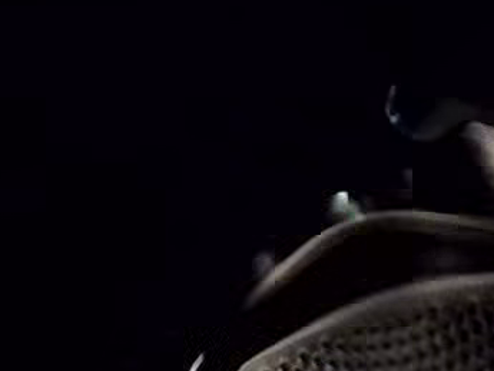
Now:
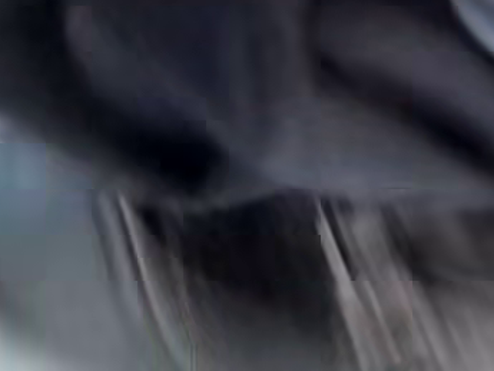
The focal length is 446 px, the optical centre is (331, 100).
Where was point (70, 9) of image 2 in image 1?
out of view
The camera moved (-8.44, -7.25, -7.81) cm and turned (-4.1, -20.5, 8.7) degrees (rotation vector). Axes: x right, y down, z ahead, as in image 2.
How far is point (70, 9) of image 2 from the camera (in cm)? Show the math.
Same point in image 1: out of view, so can't triangulate
Depth by eye ~ 9.1 cm
